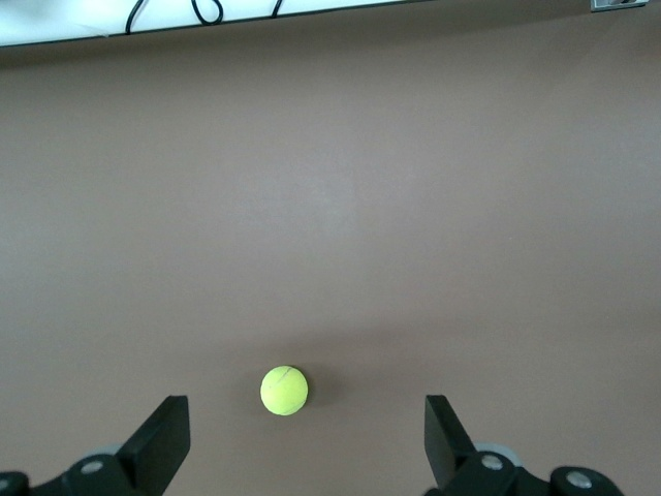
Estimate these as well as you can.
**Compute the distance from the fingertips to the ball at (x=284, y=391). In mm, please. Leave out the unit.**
410

